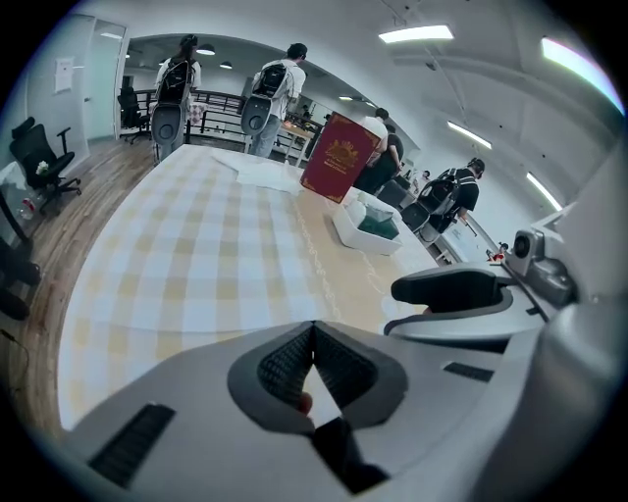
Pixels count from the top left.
Q1. Could you estimate how far pixel column 252, row 245 is from the camera? No need to be exact.
A1. About 251 mm

Q2. Compute the depth of pixel column 260, row 181 in camera coordinates. No need to be exact.
A2. About 404 mm

Q3. What's the depth of pixel column 326, row 142 in this frame? No need to be exact.
A3. About 411 mm

Q4. From this vantage point, how far off is pixel column 387, row 300? No need to be exact.
A4. About 315 mm

Q5. What's farther from the viewpoint: pixel column 235, row 288 or pixel column 182, row 210?
A5. Pixel column 182, row 210

Q6. Can you tell how far pixel column 420, row 183 is from the camera? No need to be exact.
A6. About 3374 mm

Q7. how far pixel column 182, row 210 from pixel column 420, row 183
No need to be exact.
A7. About 4790 mm

